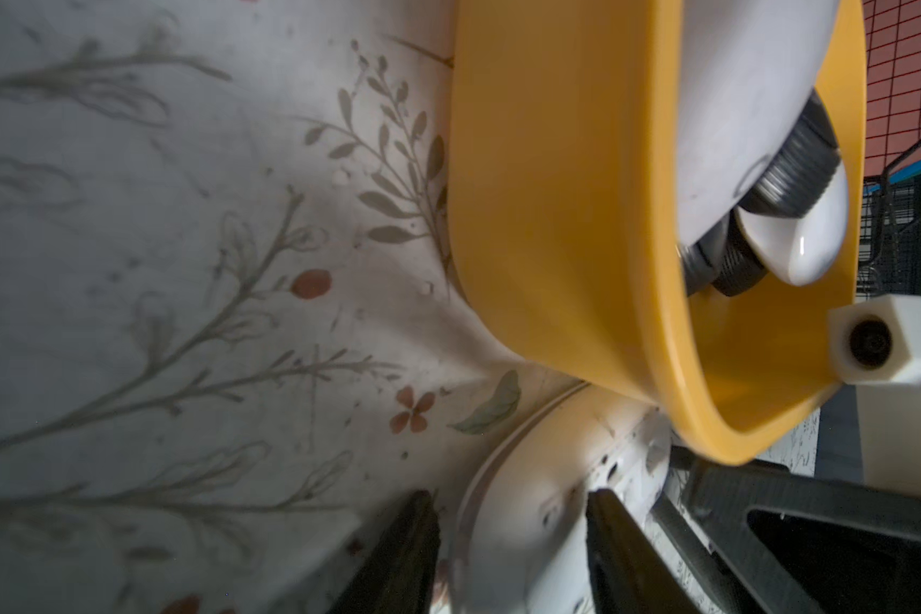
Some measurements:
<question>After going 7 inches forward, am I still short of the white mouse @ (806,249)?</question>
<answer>no</answer>
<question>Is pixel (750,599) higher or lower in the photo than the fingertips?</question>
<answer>lower</answer>
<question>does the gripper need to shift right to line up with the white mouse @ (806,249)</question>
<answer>yes</answer>
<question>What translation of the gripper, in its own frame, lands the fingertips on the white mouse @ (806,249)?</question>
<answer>5.1 inches right; 1.5 inches up; 3.4 inches forward</answer>
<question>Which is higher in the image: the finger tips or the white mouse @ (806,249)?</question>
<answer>the white mouse @ (806,249)</answer>
